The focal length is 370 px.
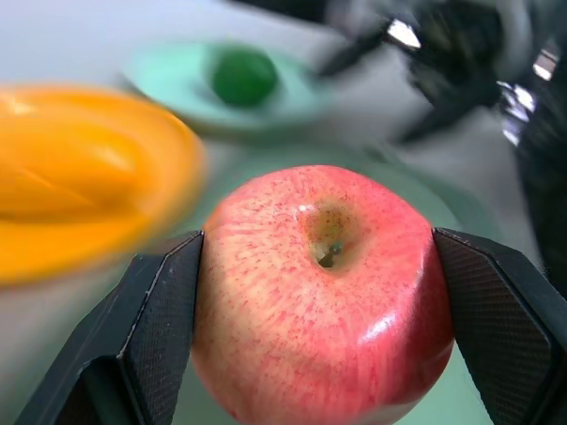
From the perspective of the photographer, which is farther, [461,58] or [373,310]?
[461,58]

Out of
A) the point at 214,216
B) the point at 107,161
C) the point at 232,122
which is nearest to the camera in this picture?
the point at 214,216

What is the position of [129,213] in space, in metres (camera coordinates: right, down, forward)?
(-0.086, 0.001, 0.205)

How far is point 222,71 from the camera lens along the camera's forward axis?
301 mm

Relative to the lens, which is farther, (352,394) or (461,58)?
(461,58)

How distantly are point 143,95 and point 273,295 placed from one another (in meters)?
0.283

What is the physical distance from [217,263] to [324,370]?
3.5 cm

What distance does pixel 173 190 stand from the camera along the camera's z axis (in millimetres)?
221

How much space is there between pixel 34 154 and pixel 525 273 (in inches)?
7.78

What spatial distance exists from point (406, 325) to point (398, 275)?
0.012 meters

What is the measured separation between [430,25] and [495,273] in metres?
0.192

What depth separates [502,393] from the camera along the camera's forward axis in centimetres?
6.8

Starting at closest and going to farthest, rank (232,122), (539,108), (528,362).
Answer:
(528,362)
(232,122)
(539,108)

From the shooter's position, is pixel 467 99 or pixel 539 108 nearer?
pixel 467 99

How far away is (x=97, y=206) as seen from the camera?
194 millimetres

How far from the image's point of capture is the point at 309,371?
73mm

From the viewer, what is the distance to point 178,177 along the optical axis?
0.752ft

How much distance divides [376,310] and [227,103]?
0.275m

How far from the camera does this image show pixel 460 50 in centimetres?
20.5

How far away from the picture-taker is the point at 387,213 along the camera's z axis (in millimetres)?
104

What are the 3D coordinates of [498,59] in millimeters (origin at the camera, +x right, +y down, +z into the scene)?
(113, -81, 191)

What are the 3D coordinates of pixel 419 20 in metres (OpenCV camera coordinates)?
(0.081, -0.115, 0.216)

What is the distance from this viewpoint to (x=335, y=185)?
0.360ft
